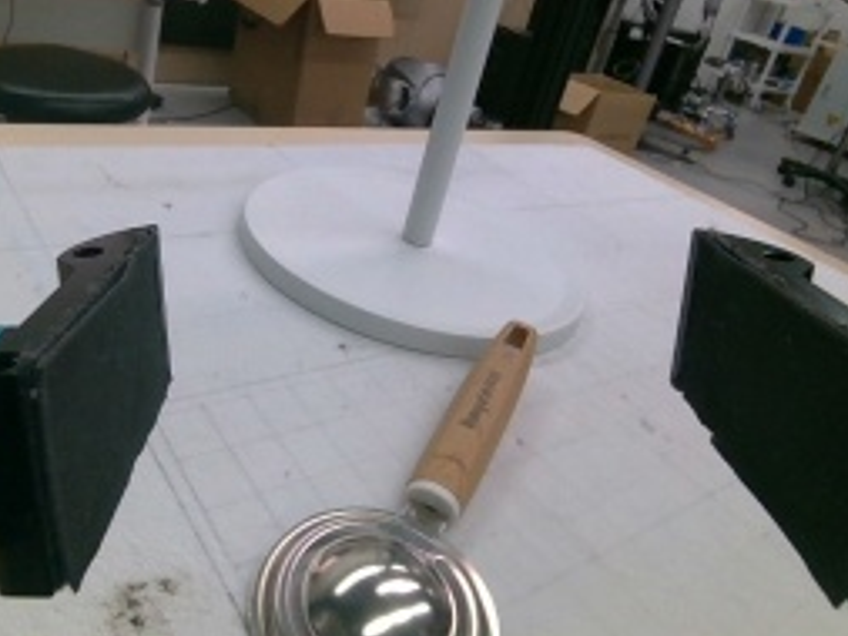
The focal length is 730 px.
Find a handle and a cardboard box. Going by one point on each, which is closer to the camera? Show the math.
Handle: at (464, 446), depth ~ 26.7 cm
Cardboard box: at (313, 21), depth ~ 231.9 cm
Depths: 26.7 < 231.9
Closer: handle
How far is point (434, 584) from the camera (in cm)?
23.3
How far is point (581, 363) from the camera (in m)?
0.38
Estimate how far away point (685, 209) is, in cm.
66.7
